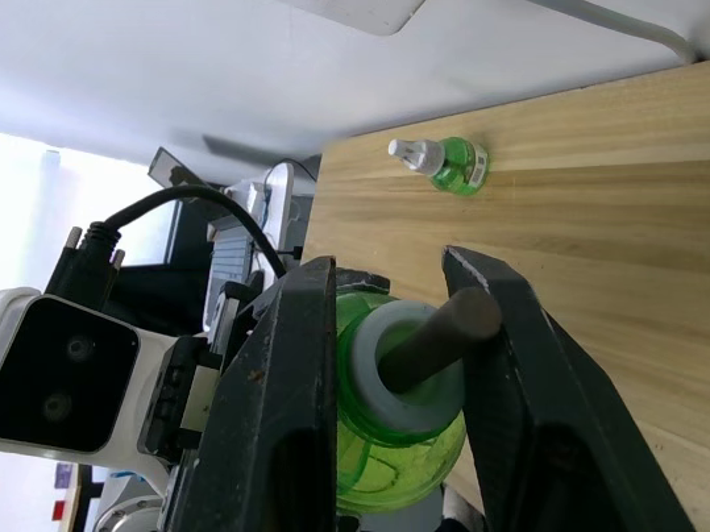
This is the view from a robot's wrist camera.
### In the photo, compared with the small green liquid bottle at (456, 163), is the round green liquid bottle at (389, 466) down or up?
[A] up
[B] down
[B]

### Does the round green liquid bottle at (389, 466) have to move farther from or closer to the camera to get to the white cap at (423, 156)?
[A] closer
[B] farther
[B]

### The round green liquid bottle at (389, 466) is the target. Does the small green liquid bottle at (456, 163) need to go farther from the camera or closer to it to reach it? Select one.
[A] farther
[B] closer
[B]

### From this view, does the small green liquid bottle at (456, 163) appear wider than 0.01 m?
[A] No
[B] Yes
[B]

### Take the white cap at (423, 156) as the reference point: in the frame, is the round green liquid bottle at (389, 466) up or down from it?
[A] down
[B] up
[A]

